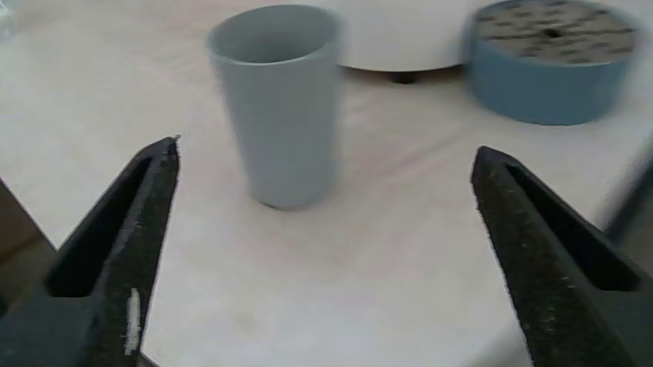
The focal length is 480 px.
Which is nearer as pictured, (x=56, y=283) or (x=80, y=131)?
(x=56, y=283)

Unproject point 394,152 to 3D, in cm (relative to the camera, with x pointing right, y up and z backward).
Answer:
(5.0, 2.3, -36.3)

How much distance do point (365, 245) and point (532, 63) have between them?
187 millimetres

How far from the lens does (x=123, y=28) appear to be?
56.6 cm

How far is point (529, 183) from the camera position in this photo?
0.111 meters

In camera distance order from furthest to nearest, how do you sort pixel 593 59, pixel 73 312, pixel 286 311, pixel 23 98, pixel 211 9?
pixel 211 9 → pixel 23 98 → pixel 593 59 → pixel 286 311 → pixel 73 312

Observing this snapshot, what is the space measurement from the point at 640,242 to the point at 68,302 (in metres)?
1.436

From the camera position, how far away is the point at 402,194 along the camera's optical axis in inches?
12.91

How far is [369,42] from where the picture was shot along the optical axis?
1.341ft

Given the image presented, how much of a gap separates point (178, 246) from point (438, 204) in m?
0.170

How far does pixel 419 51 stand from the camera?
0.408 meters

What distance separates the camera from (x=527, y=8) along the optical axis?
1.380 ft

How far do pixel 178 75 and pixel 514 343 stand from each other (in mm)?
378

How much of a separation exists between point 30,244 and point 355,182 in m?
1.271

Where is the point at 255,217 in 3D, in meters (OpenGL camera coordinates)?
(-0.047, -0.023, -0.316)

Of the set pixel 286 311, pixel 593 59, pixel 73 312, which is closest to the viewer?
pixel 73 312

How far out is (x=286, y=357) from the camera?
0.788 ft

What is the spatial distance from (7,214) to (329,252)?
125.4 centimetres

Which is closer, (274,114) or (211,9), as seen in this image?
(274,114)

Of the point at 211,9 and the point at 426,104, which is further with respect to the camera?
the point at 211,9

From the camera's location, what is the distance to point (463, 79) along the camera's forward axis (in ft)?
1.431

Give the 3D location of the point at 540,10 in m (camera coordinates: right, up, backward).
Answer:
(0.180, 0.147, -0.418)

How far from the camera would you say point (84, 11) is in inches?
24.25
